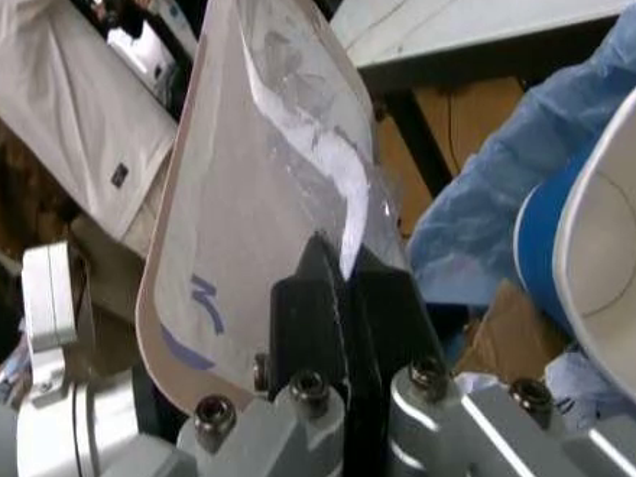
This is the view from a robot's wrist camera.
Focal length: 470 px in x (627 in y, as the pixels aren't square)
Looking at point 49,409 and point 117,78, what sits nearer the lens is point 49,409.
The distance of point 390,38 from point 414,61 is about 83 millimeters.
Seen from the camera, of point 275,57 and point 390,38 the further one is point 390,38.
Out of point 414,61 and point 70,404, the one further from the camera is point 414,61.
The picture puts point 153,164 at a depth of 1195 millimeters.
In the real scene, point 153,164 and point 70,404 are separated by 1022 millimeters, point to point.
